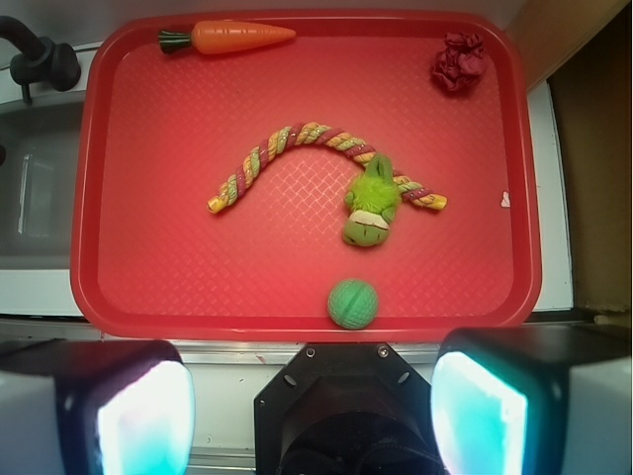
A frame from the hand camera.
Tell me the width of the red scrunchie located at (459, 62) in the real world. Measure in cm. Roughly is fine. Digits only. 4
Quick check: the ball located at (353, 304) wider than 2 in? no
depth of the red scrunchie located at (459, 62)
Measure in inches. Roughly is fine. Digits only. 11
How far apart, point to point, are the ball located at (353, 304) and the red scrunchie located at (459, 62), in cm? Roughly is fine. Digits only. 23
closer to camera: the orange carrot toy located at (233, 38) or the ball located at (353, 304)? ball
